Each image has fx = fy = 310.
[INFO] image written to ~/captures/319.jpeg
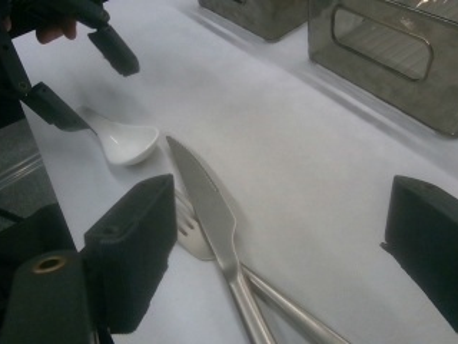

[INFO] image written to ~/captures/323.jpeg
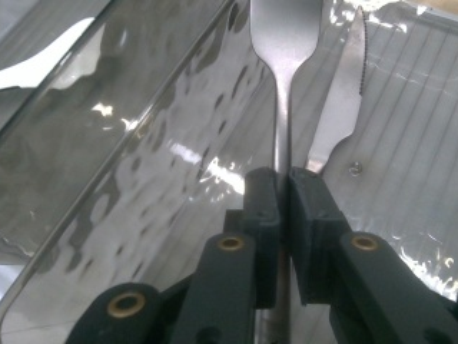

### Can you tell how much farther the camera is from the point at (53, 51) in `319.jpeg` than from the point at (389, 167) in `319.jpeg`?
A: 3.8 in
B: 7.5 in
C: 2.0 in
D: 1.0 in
B: 7.5 in

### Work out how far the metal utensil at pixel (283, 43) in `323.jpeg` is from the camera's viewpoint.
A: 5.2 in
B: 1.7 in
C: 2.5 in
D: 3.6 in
D: 3.6 in

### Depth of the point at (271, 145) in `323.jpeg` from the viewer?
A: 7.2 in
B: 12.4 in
A: 7.2 in

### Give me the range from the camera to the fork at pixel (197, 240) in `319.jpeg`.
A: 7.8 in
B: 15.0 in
A: 7.8 in

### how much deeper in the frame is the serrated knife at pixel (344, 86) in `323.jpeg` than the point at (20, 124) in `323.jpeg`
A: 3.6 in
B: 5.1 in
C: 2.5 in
C: 2.5 in

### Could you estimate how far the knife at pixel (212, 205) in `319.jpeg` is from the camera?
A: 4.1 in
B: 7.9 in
B: 7.9 in

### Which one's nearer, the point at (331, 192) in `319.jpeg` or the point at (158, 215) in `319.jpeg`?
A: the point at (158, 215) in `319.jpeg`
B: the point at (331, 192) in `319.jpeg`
A: the point at (158, 215) in `319.jpeg`

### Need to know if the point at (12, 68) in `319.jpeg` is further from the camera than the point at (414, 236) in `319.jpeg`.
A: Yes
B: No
A: Yes

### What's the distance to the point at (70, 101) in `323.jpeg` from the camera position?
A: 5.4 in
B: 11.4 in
A: 5.4 in

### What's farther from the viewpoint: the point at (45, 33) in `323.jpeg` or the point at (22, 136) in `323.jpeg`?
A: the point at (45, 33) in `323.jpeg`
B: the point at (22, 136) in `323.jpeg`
A: the point at (45, 33) in `323.jpeg`

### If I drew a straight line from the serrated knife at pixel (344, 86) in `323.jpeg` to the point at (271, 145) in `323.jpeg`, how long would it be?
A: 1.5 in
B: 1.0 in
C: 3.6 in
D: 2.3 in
D: 2.3 in

